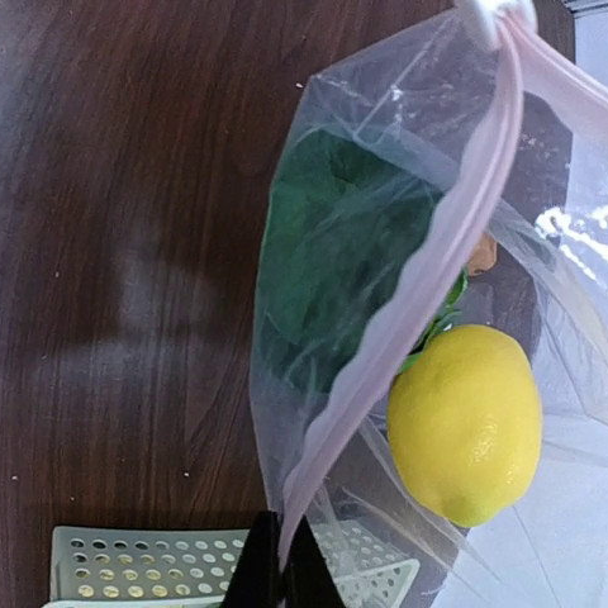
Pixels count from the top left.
**Question:** Give the depth of the yellow lemon relative to the camera. [mm] Return JSON.
**Answer:** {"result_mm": 138}

**Question:** Estimate the left/right move needed to align the gripper with the yellow lemon. [mm] Return JSON. Positive means left.
**Answer:** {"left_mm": -64}

